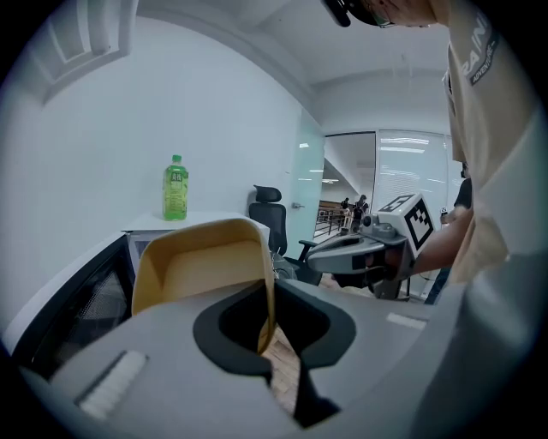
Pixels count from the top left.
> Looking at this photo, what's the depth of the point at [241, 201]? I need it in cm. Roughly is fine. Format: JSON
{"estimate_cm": 114}
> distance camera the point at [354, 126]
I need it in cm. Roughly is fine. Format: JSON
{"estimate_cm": 161}
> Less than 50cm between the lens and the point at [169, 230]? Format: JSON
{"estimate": true}
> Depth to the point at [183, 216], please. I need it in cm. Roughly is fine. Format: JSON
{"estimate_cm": 37}
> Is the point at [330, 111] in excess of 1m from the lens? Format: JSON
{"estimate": true}
